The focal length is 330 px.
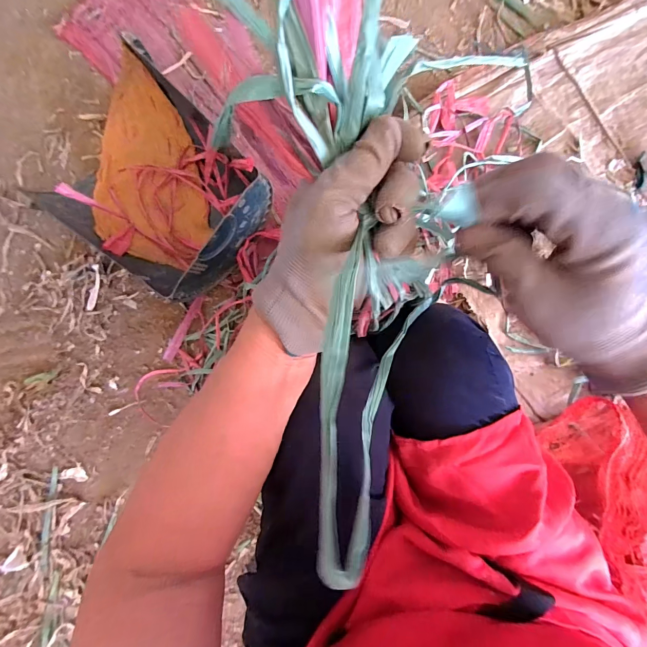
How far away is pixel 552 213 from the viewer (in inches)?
5.96

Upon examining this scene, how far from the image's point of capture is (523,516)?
0.894ft

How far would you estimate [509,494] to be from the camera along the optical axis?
275mm

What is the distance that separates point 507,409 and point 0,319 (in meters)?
1.04

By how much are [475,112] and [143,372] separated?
0.88 metres

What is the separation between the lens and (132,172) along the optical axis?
69.9 cm

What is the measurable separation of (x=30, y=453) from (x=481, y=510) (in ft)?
3.14

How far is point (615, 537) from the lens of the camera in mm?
479

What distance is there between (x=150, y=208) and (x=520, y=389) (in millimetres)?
837

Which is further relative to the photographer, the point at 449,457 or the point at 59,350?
the point at 59,350

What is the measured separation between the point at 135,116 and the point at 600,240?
863 mm

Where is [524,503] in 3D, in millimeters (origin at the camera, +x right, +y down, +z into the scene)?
(168, 151, 273)

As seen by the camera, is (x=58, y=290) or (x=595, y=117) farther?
(x=58, y=290)

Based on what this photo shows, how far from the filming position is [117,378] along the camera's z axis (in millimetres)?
727

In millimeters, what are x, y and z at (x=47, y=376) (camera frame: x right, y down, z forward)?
(-631, 121, 745)

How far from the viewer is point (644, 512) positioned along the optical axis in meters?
0.48

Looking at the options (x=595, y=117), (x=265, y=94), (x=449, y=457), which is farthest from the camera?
(x=595, y=117)

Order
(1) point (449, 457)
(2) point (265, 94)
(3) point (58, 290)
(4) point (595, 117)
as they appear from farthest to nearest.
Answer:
(3) point (58, 290), (4) point (595, 117), (1) point (449, 457), (2) point (265, 94)

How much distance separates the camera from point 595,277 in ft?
0.51

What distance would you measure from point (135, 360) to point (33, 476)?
37.7 cm

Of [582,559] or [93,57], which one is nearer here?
[582,559]

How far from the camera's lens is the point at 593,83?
2.162 ft

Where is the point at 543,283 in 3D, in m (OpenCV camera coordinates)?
(0.113, -0.021, 0.168)
